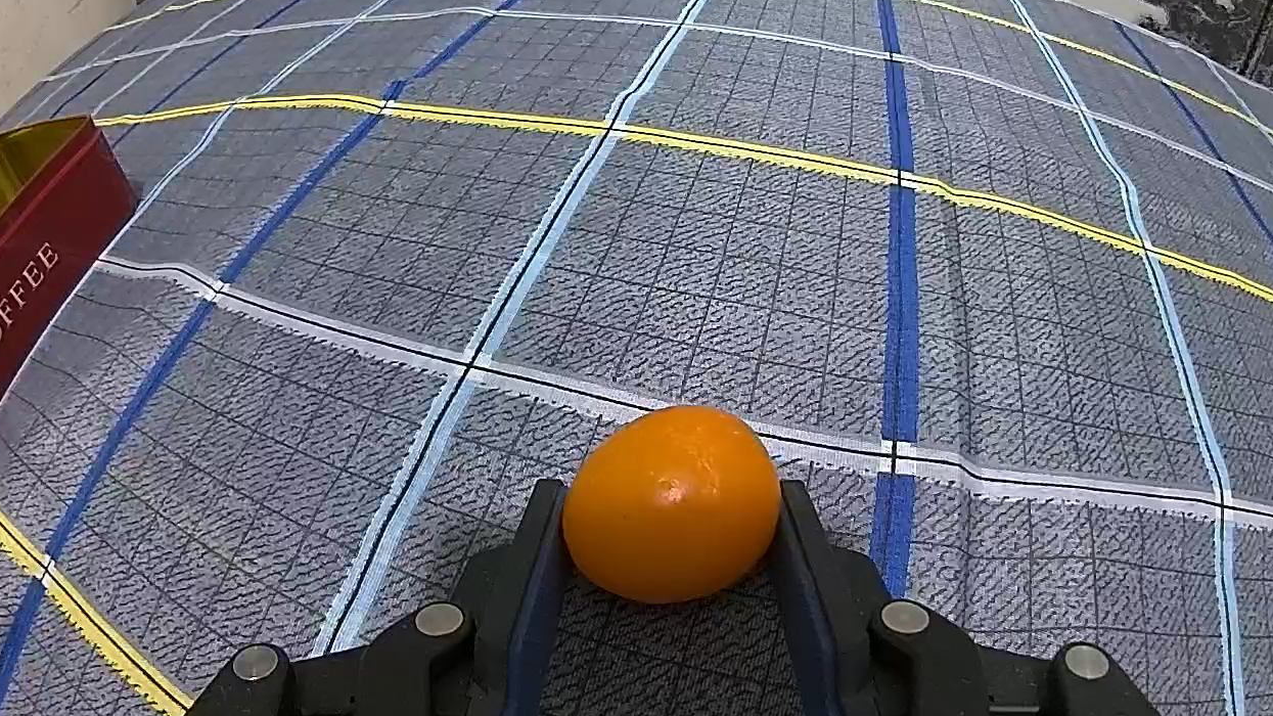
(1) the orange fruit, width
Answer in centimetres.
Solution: about 3.7cm
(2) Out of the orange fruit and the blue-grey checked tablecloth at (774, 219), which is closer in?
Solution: the orange fruit
